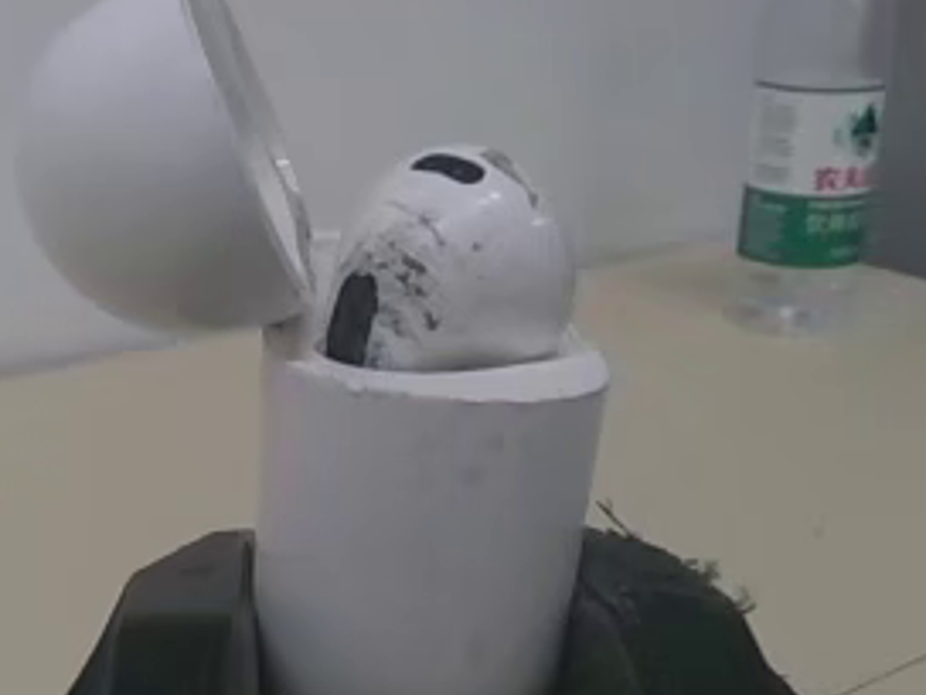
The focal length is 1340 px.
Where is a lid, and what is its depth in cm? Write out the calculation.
Position in the image: (158, 151)
Opposite edges: (99, 6), (206, 329)
Apparent size = sqrt((206 - 99)^2 + (329 - 6)^2) = 340 px
True size ≈ 1.9 cm
Depth = focal length * true size / apparent size = 1340 * 1.9 / 340 = 7.5 cm
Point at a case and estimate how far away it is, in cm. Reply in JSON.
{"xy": [420, 546], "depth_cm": 7.7}
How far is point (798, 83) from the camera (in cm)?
64.5
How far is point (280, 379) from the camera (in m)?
0.080
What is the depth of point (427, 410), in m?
0.074
